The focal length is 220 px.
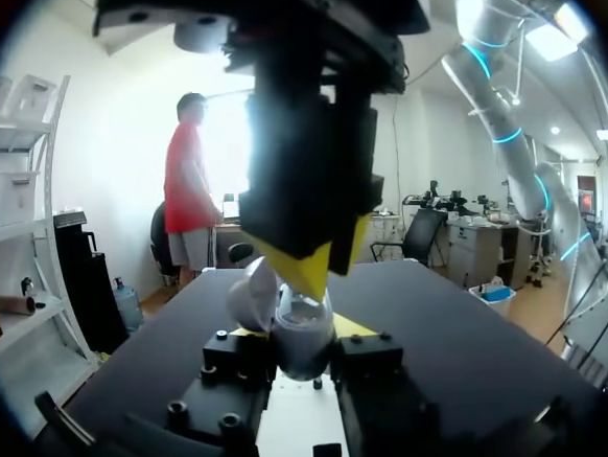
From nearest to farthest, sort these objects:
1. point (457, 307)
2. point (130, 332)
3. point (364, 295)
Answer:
point (457, 307) → point (364, 295) → point (130, 332)

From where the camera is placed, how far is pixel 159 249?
65.38 inches

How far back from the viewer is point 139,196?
1873 millimetres

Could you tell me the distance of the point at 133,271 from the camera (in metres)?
1.710

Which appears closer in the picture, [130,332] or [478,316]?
[478,316]

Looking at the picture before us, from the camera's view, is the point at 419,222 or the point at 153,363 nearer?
the point at 153,363

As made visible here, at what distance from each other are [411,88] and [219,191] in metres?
3.170

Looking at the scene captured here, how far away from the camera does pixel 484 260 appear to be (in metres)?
1.290

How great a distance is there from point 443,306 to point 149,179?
108.77 inches

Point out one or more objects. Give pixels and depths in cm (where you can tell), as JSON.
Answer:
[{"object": "open earbud case", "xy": [301, 357], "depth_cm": 8.4}, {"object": "lid", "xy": [250, 295]}]

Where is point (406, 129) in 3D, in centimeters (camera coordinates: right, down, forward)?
(146.0, -141.3, 265.1)

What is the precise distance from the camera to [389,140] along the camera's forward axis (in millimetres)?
2715

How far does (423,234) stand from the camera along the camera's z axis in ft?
4.403

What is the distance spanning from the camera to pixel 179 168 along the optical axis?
1094 millimetres

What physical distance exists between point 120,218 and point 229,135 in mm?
1799

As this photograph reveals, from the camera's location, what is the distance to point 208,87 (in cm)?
232.5

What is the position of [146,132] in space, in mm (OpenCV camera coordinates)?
(-1828, -1131, 1899)

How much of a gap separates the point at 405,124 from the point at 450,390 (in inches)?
127.96
